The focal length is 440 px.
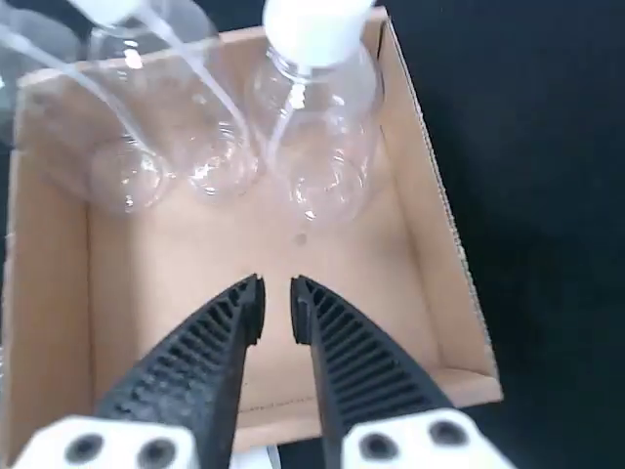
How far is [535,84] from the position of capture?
21.6 centimetres

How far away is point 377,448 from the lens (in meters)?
0.076

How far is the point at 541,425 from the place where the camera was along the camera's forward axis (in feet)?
0.586

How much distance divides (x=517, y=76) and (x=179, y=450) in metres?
0.220

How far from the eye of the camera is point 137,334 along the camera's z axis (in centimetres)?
19.9

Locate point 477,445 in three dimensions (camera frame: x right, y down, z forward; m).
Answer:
(0.028, 0.035, 0.074)

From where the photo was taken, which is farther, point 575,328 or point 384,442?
point 575,328

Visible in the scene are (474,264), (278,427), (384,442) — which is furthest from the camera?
(474,264)

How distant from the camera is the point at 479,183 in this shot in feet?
0.674

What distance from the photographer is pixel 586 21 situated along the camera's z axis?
0.223 m

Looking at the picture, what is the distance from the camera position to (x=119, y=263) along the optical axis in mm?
208

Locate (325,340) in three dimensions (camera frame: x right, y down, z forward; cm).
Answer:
(0.4, 2.6, 10.5)

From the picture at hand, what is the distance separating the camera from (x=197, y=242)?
0.209 metres

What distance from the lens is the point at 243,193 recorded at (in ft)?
0.702

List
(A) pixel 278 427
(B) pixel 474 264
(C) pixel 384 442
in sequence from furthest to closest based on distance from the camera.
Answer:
(B) pixel 474 264 > (A) pixel 278 427 > (C) pixel 384 442

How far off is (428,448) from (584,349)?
0.146 metres

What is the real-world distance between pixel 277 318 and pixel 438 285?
0.230 ft

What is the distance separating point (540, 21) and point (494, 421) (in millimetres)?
192

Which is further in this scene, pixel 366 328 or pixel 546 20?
pixel 546 20

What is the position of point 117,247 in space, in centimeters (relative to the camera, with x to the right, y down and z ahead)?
(-8.9, 0.8, 21.0)

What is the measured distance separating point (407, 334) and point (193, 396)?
0.397 ft

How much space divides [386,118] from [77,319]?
162mm

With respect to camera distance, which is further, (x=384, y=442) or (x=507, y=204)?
(x=507, y=204)
